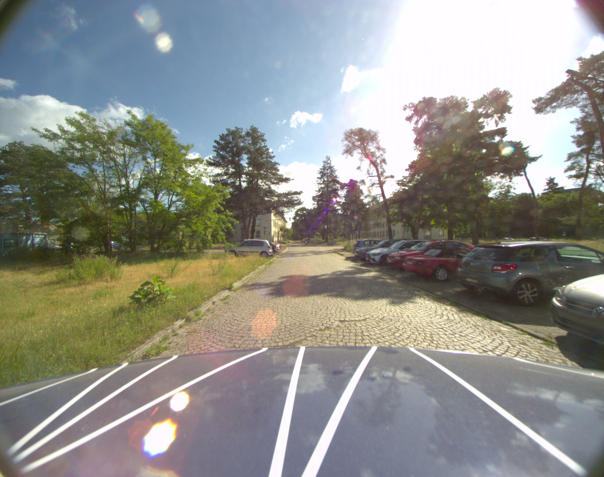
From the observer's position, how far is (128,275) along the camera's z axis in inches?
320

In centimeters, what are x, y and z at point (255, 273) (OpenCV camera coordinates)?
(-230, 157, 1023)

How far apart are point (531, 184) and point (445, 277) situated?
41.7 m

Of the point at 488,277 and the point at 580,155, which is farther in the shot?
the point at 580,155

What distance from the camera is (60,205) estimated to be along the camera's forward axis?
42.0 feet

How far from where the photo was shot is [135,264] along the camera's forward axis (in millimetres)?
11497

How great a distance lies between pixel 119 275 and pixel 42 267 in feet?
21.5

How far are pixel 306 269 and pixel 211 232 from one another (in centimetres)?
1138

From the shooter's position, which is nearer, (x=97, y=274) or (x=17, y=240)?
(x=97, y=274)

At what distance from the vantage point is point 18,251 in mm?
11485

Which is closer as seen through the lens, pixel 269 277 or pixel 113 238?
pixel 269 277

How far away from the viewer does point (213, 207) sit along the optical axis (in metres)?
14.9

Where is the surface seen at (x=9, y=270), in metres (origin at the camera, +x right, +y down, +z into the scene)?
(-12.82, 1.29, 9.25)

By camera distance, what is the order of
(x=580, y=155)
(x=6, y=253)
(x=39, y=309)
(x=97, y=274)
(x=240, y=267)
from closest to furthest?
(x=39, y=309), (x=97, y=274), (x=240, y=267), (x=6, y=253), (x=580, y=155)

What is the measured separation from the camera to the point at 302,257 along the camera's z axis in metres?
18.6

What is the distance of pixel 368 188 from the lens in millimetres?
33833

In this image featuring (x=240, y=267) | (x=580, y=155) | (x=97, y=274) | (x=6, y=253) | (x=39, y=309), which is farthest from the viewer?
(x=580, y=155)

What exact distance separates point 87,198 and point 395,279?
18359 millimetres

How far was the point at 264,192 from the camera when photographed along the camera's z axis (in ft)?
113

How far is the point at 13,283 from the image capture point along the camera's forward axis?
7.56m

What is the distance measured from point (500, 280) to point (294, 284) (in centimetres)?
563

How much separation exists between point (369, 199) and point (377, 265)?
27.3m

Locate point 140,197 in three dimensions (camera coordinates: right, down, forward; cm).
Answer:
(-1066, -282, 1389)
